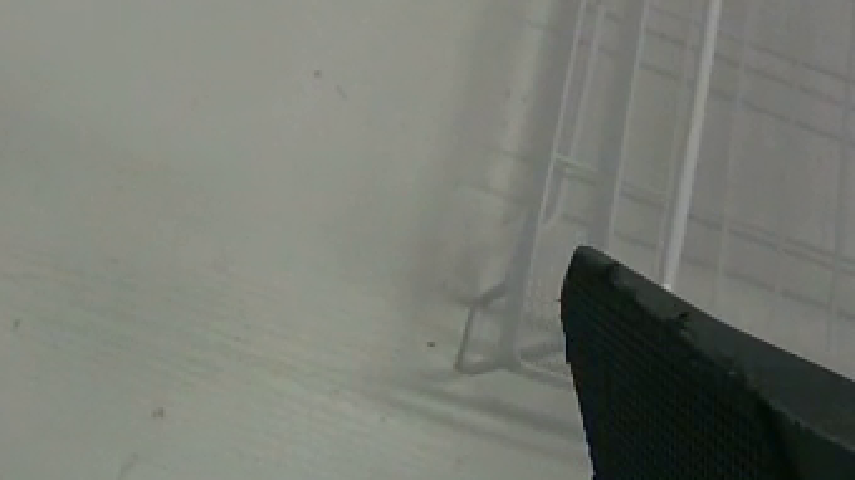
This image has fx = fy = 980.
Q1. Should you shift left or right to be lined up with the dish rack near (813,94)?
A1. Right

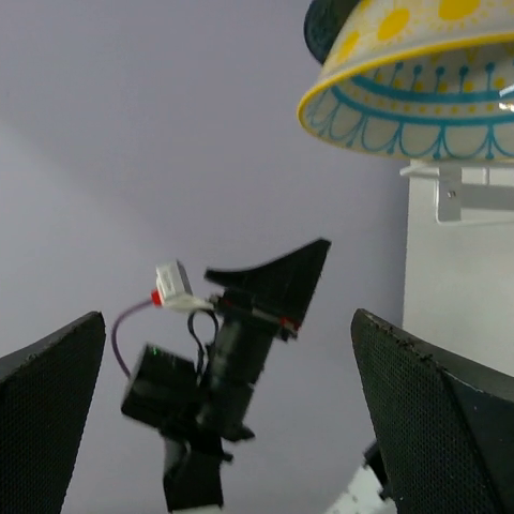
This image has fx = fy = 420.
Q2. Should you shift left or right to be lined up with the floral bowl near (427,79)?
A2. Right

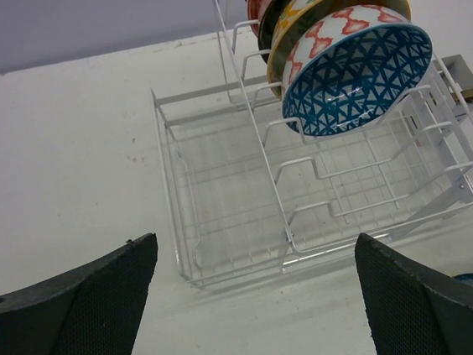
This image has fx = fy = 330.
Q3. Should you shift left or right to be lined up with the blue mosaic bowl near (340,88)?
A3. Right

